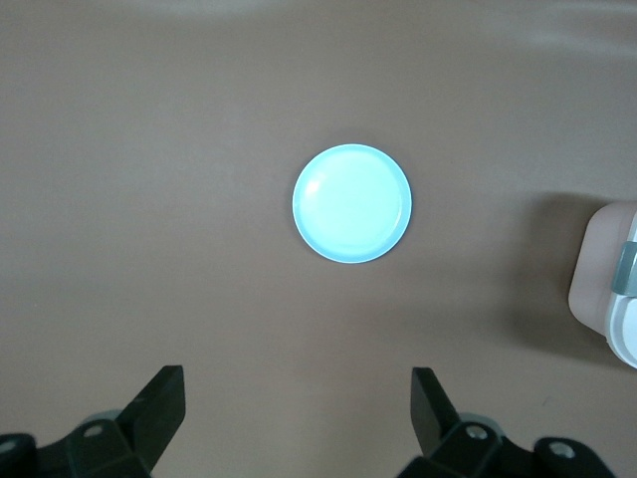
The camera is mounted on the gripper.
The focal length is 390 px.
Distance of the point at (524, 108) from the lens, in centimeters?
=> around 59.4 centimeters
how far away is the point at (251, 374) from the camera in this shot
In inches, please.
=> around 25.9 inches
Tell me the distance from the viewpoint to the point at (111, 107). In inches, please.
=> around 24.9 inches
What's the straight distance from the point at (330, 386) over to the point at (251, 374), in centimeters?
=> around 13.7 centimeters
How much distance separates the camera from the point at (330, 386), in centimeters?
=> around 65.0 centimeters
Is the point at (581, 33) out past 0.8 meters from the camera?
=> no
